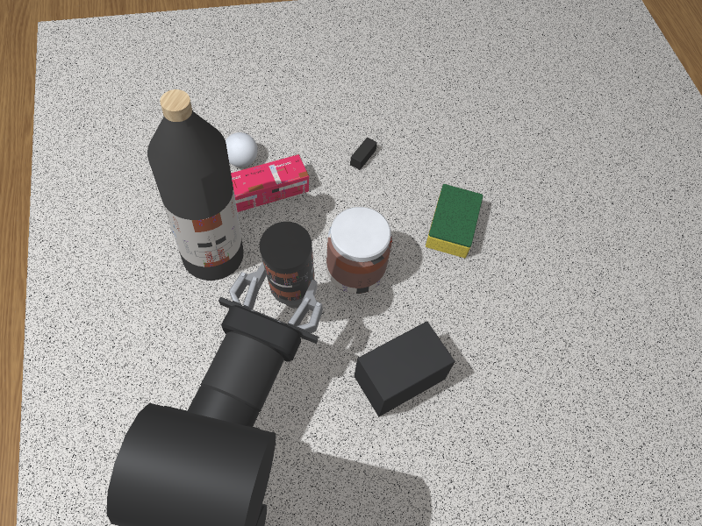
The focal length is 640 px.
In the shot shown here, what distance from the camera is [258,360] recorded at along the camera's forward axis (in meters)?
0.706

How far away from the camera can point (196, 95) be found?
1.074 m

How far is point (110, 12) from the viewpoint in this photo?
2.371 metres

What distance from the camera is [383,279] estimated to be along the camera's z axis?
0.915m

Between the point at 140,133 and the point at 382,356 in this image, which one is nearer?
the point at 382,356

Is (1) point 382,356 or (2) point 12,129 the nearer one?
(1) point 382,356

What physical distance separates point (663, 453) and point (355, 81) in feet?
2.439

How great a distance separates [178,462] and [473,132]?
2.540ft

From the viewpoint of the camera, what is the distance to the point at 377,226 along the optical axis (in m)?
0.844

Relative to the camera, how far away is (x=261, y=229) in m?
0.952

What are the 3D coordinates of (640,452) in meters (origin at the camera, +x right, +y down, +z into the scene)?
(0.370, 0.243, 0.822)

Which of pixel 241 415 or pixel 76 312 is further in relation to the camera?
pixel 76 312

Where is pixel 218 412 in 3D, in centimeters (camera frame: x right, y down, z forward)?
(-14.1, 15.8, 67.9)

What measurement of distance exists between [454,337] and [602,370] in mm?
205

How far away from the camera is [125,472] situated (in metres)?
0.471

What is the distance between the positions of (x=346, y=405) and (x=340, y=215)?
24.8cm

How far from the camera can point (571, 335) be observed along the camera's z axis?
89.8 cm
